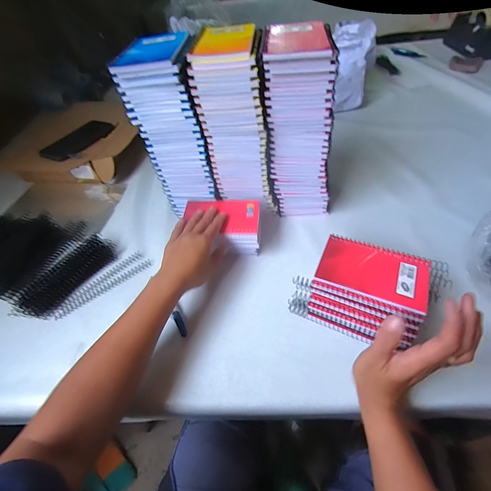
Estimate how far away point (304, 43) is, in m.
0.358
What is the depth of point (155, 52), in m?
0.376
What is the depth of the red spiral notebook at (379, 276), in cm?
36.4
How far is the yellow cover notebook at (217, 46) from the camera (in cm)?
38.7
